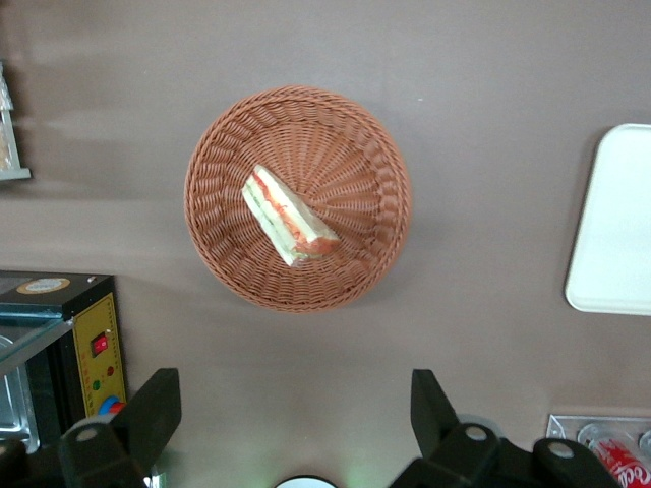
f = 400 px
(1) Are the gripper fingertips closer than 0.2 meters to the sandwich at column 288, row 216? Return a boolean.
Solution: false
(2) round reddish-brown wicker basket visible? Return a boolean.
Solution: true
